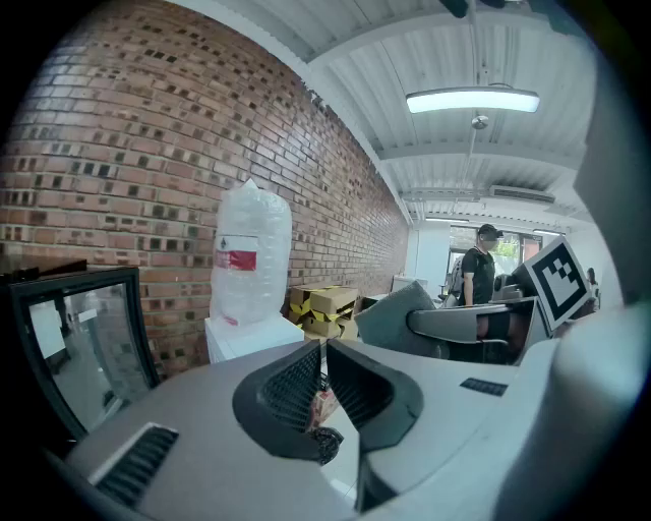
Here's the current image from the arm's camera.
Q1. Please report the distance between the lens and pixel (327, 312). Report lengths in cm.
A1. Roughly 76.5 cm

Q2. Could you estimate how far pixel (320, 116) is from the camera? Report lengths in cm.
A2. Roughly 97.5 cm

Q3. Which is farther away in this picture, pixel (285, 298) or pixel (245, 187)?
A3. Pixel (285, 298)

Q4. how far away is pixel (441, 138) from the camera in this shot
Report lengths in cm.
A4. Roughly 151.1 cm

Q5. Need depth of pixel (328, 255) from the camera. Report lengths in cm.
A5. Roughly 126.0 cm

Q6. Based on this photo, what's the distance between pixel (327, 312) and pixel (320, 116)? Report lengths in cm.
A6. Roughly 144.1 cm

